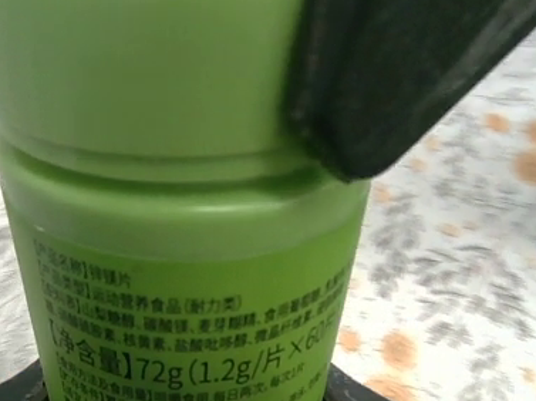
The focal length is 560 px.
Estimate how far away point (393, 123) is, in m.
0.05
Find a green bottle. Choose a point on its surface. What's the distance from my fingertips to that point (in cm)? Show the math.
Where the fingertips would meet: at (185, 348), depth ≈ 14.9 cm
Green bottle: at (185, 242), depth ≈ 6.0 cm
Forward = object depth − fingertip depth = 6.0 − 14.9 = -8.9 cm
Right of the fingertips ≈ 0.1 cm
Down from the fingertips ≈ -2.3 cm
Straight-line distance = √(forward² + right² + down²) = √((-8.9)² + 0.1² + (-2.3)²) = 9.2 cm
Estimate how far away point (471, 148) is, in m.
0.50
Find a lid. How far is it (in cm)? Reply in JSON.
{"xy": [131, 44], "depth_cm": 4.8}
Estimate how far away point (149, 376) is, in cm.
7.3
